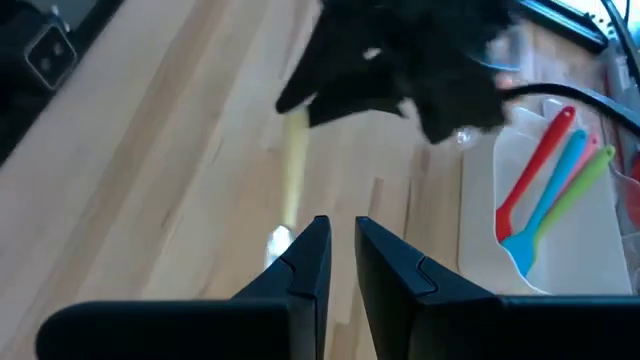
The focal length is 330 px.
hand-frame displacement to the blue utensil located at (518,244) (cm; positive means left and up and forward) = [-20.2, -13.3, 20.2]
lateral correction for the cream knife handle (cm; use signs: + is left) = 2.8
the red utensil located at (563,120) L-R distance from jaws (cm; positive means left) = -25.7
